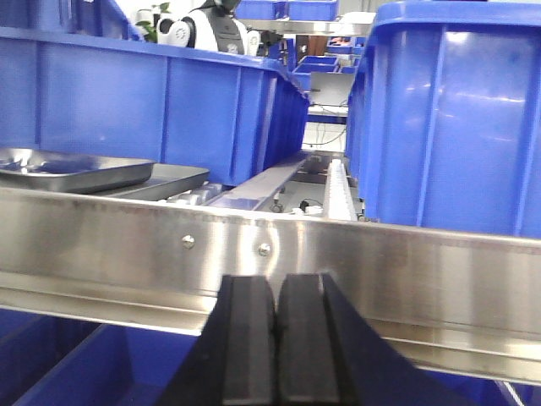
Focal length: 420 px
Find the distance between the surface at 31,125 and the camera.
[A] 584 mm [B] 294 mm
A
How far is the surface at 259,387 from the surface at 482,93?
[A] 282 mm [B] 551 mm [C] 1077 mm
A
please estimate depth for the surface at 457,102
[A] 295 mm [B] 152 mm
A
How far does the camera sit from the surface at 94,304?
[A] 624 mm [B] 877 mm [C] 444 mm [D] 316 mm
D
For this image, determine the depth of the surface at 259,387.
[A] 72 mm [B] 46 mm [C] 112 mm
A
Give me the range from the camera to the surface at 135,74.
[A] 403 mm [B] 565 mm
B
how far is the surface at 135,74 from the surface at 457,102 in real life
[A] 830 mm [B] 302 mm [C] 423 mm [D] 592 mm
C
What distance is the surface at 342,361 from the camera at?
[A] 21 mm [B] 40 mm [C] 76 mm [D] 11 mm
C
